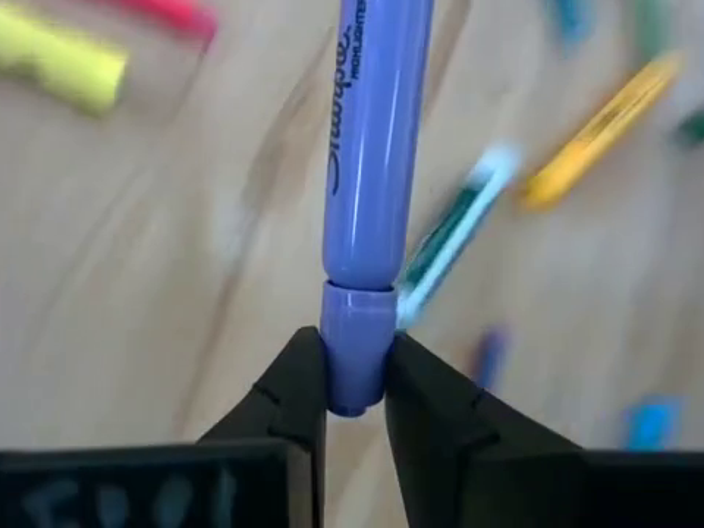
- Camera distance of the purple marker near column 367, row 191 (metres)? Round it. Tell me briefly.
- 0.09 m or so.
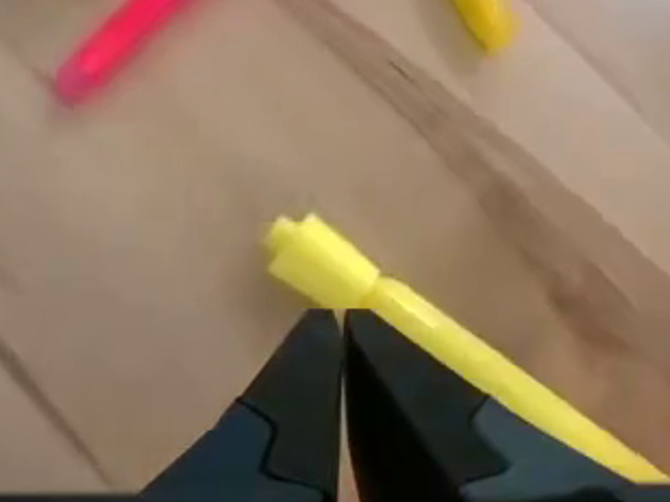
- Camera distance of the yellow marker near column 464, row 350 (metres)? Round it. Tell me briefly.
- 0.17 m or so.
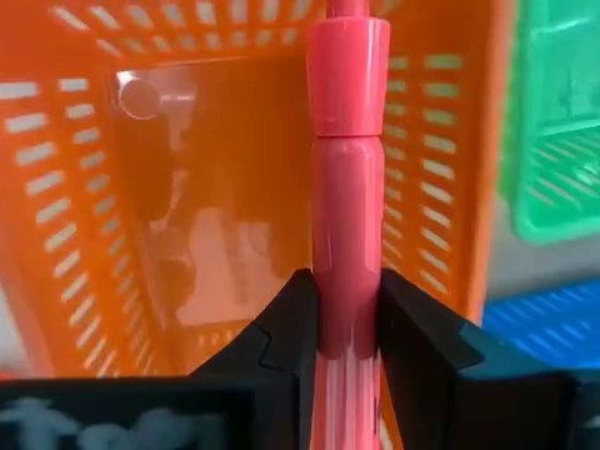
- Camera distance of the orange bin near column 68, row 164 (metres)? Round it. Tell me briefly.
- 0.11 m or so.
